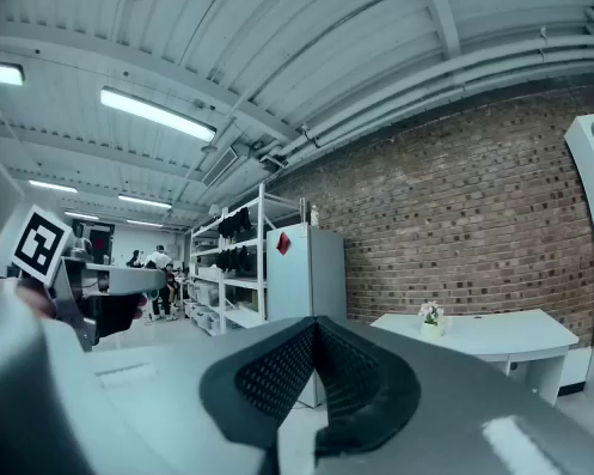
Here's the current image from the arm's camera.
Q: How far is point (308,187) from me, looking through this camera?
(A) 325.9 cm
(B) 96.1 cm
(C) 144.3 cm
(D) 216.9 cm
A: D
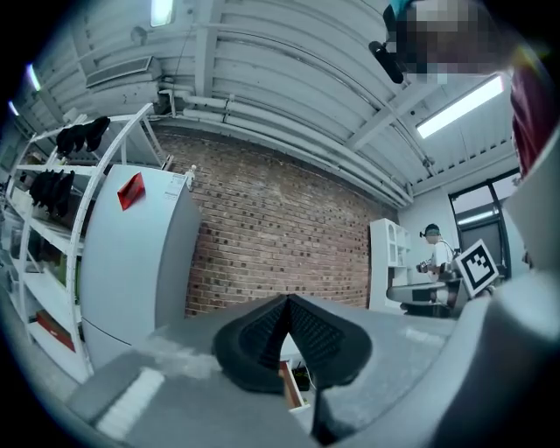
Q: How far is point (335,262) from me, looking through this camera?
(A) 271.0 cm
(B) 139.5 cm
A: B
